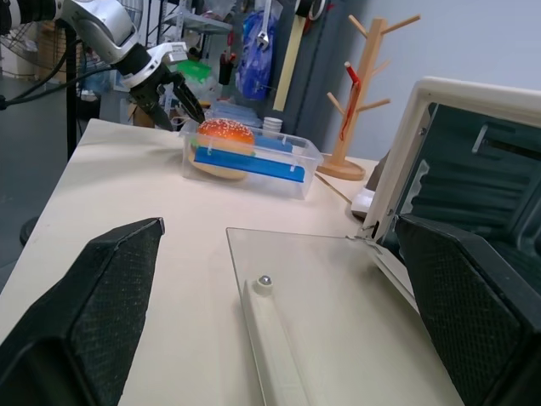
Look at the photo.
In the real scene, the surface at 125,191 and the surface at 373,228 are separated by 28 cm, point to point.
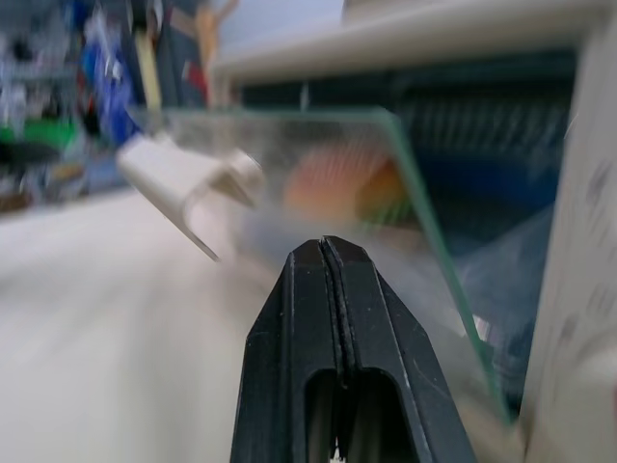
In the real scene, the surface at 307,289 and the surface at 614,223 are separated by 9 cm, point to point.
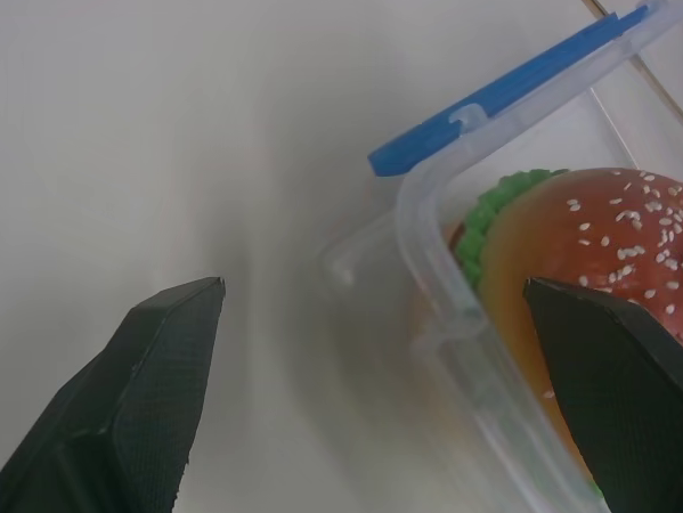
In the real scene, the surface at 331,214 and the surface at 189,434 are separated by 8 cm, point to point.
